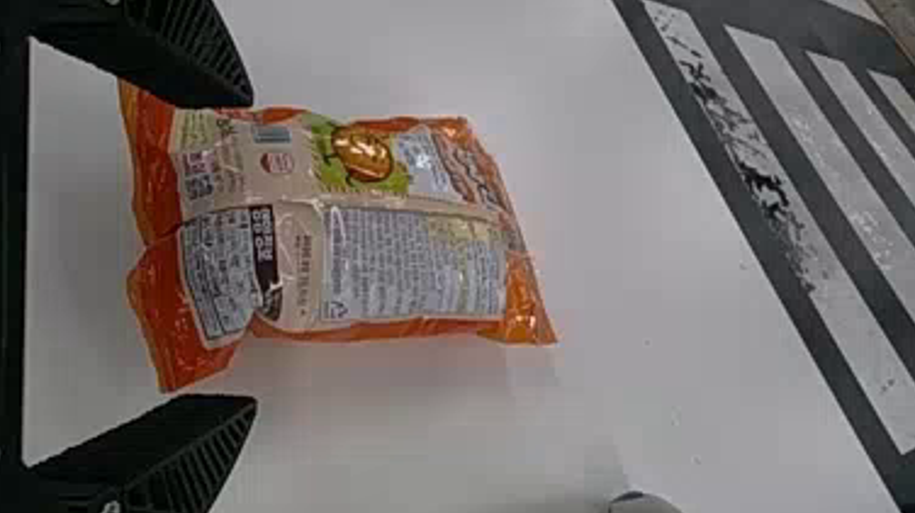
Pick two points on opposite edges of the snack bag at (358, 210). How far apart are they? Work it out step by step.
Physical size ≈ 21.1 cm
Edges: (143, 238), (507, 192)
Size in pixels = √((507 - 143)² + (238 - 192)²) = 367 px
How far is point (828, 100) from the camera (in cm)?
324.2
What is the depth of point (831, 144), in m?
2.90
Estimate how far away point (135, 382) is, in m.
0.24
